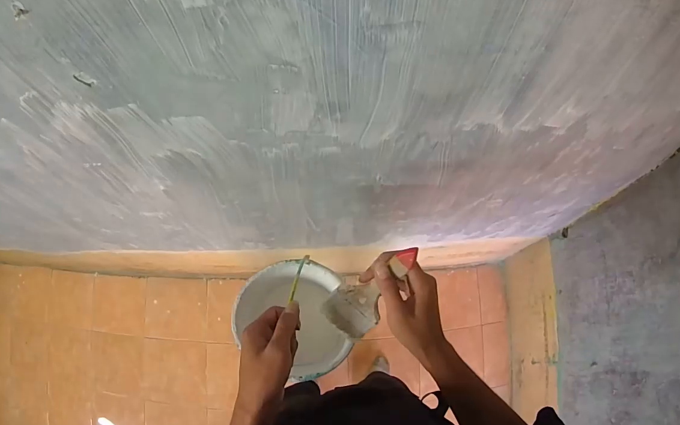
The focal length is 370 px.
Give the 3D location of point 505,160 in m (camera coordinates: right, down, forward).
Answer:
(0.312, -0.091, 0.639)

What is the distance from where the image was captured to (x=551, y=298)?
122.4 cm

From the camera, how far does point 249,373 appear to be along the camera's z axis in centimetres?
37.1

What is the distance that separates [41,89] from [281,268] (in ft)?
1.403

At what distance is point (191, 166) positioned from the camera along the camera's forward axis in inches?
22.67

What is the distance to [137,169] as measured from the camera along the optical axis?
1.845ft

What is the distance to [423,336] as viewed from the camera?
0.394m

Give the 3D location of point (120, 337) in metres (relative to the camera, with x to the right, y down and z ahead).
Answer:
(-0.940, 0.576, 1.360)

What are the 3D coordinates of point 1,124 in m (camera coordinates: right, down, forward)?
(-0.507, -0.127, 0.371)

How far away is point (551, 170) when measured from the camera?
69.5cm

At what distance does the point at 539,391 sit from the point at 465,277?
2.109ft

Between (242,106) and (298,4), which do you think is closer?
(298,4)

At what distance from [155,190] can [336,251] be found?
0.609 meters

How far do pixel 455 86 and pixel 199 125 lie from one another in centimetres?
33.8

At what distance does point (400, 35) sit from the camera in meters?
0.338

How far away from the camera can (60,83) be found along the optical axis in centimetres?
32.9

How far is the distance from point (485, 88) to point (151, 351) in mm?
1548

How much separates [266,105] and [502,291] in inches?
58.82

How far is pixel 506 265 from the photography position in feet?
5.132
